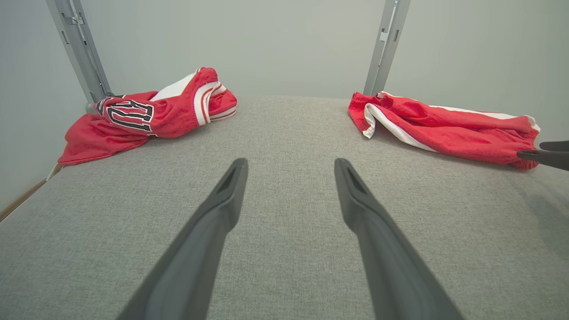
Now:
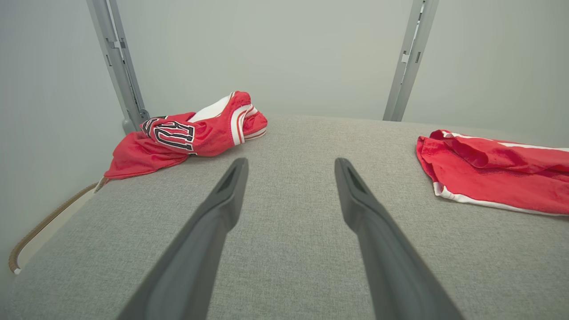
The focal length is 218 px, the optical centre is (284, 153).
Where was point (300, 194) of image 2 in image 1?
[268, 174]
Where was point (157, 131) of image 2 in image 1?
[110, 111]
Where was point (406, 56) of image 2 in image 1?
[384, 34]
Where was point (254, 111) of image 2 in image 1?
[222, 89]
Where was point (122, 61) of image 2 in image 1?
[83, 41]
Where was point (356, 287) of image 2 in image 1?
[321, 267]
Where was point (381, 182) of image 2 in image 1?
[352, 160]
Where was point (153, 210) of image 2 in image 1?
[106, 196]
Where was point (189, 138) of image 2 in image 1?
[147, 117]
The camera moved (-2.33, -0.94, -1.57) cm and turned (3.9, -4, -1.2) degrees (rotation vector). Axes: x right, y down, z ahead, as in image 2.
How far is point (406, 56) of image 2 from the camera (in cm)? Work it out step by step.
Same point in image 1: (384, 34)
Lens distortion: small
Corrected for the turn = (384, 34) rotated by (-3.9, 4, 1.2) degrees = (402, 51)
Parallax in y = 51 - 56 = -5 px, too small to triangulate
Estimated depth: about 71.8 cm
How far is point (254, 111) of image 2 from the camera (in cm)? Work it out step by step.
Same point in image 1: (222, 89)
Lens distortion: small
Corrected for the turn = (222, 89) rotated by (-3.9, 4, 1.2) degrees = (240, 105)
Parallax in x = 240 - 254 = -14 px
Pixels from centre = 240 - 284 = -44 px
Depth = (focal length * move right - pixels from centre * move ahead) / parallax = (218 * (-2.33) - (-44) * (-1.57)) / (-14) = (-507.94 - 69.08) / (-14) = -577.02 / (-14) = 41.2 cm
